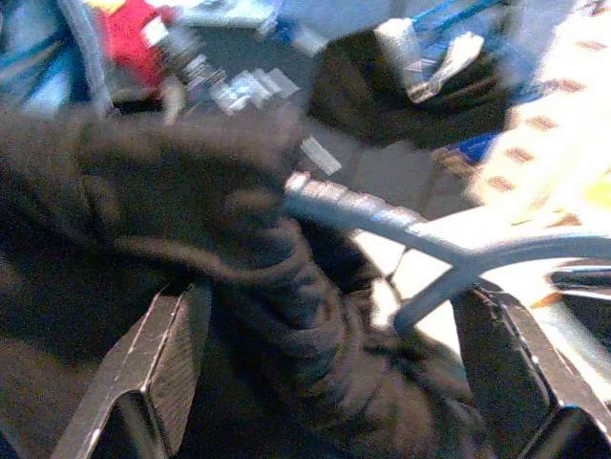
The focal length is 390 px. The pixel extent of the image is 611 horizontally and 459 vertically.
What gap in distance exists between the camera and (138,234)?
88mm

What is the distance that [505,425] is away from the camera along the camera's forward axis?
7.7 cm

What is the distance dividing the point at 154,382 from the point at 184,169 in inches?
1.68

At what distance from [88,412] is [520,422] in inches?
3.03

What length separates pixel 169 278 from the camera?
0.278 ft

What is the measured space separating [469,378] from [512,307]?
23 millimetres

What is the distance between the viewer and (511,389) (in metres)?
0.076

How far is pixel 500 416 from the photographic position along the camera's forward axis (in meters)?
0.079

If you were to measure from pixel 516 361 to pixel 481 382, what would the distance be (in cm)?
1.6

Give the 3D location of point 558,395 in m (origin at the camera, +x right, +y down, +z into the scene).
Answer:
(0.042, 0.028, 0.065)

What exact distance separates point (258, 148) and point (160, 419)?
55mm

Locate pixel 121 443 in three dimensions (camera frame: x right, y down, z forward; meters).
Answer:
(-0.031, 0.036, 0.064)

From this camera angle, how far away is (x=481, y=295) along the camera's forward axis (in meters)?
0.088

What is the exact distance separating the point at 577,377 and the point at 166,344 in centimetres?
7.6

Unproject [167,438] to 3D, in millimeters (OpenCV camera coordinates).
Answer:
(-26, 39, 72)

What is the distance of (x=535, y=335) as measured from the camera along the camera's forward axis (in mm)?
76

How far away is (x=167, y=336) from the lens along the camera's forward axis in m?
0.076

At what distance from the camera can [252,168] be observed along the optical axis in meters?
0.081
